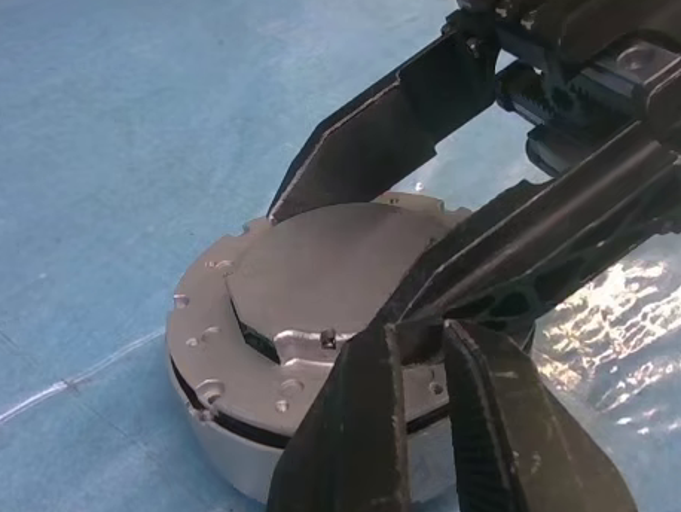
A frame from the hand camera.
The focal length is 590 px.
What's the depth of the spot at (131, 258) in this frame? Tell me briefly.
The depth of the spot at (131, 258) is 202 millimeters.
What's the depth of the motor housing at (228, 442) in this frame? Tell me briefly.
The depth of the motor housing at (228, 442) is 121 millimeters.
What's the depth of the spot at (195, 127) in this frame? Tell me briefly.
The depth of the spot at (195, 127) is 261 millimeters.
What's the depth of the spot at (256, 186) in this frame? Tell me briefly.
The depth of the spot at (256, 186) is 235 millimeters.
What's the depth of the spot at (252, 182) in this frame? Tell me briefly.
The depth of the spot at (252, 182) is 237 millimeters.
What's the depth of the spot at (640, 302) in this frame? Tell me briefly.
The depth of the spot at (640, 302) is 204 millimeters.
